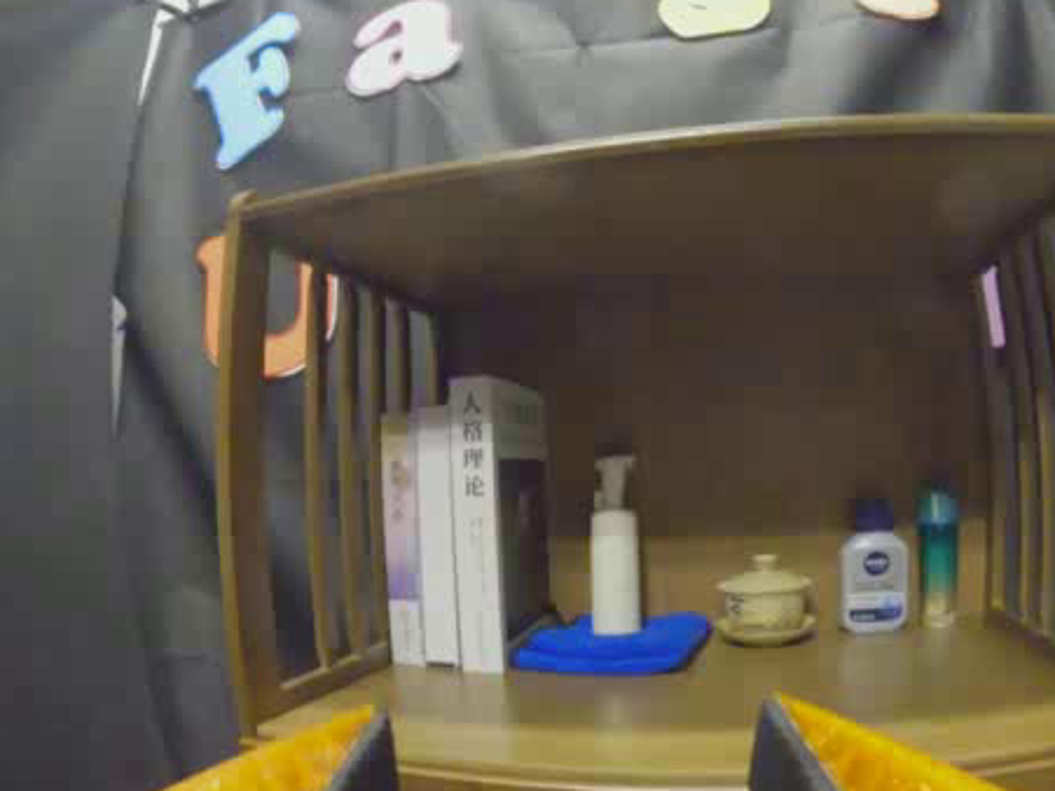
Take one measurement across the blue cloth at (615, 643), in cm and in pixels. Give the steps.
Actual size ≈ 14.0 cm
Edge pixels: (522, 643), (700, 643)
Size in the image = 700 - 522 = 178 px
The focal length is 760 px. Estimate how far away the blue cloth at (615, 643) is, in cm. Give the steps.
Distance = focal length × actual size / size in the image = 760 × 14.0 / 178 = 59.8 cm
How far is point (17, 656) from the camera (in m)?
0.84
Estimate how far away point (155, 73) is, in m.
1.21
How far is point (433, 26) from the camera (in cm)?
117.1
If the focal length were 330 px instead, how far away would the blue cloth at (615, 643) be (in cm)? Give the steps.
Distance = focal length × actual size / size in the image = 330 × 14.0 / 178 = 26.0 cm
